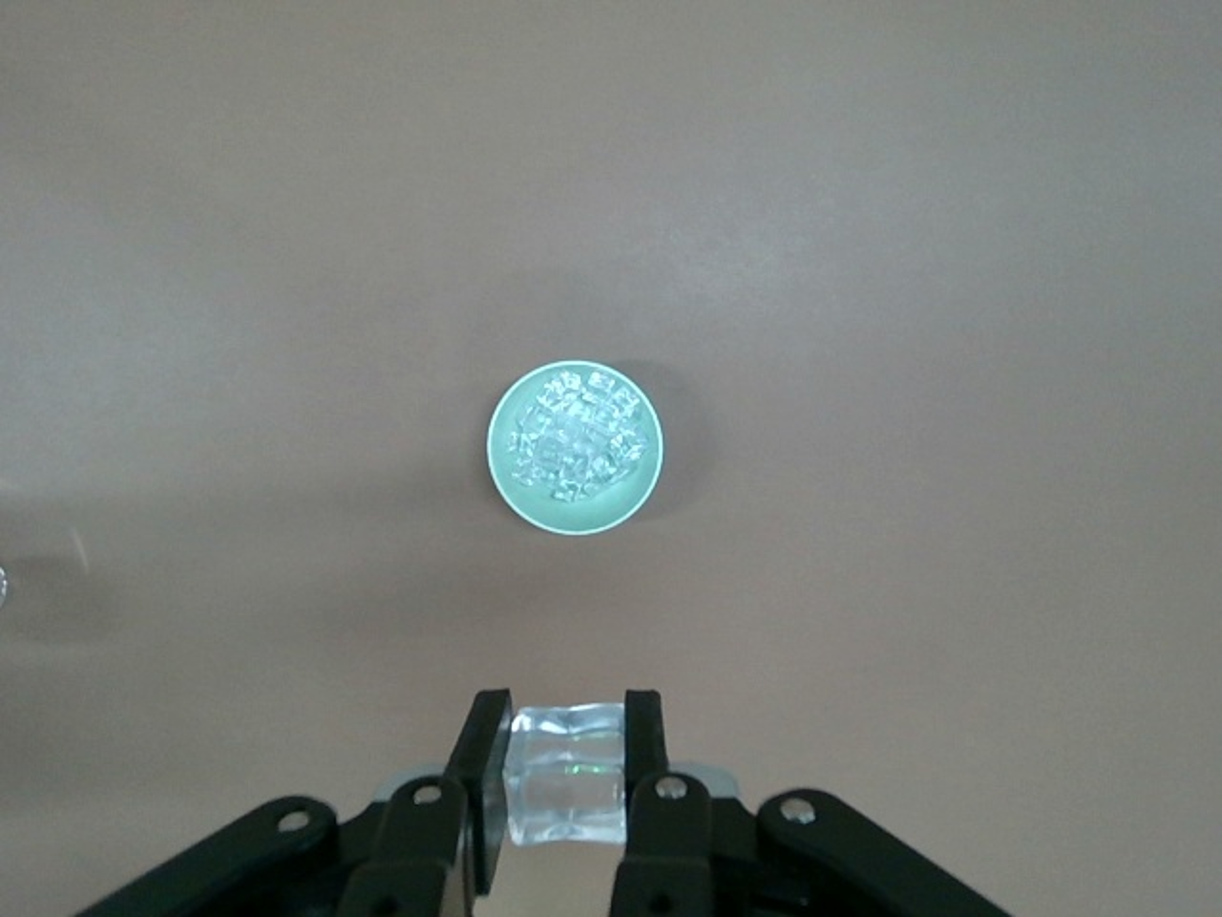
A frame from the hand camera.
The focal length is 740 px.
For the green bowl seen at x=583, y=516, the width is 13.5 cm.
From where the picture was taken, the green bowl seen at x=583, y=516 is about 59.2 cm away.
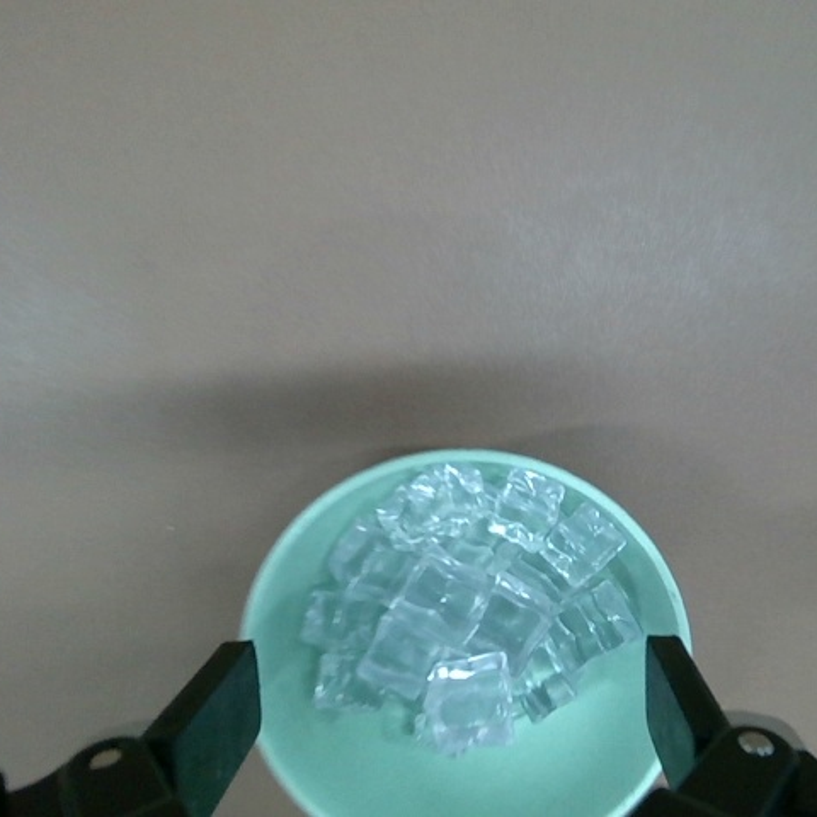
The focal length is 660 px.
For the ice seen at x=467, y=702, the width is 3.2 cm.
From where the picture was taken, the green bowl seen at x=584, y=761 is about 21.6 cm away.
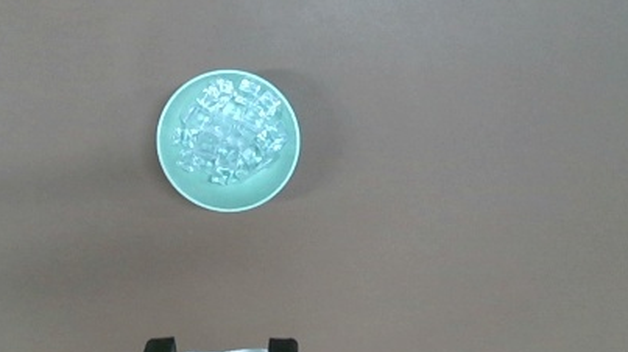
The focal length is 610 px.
From where the picture was taken, the green bowl seen at x=237, y=197 is about 59.2 cm away.
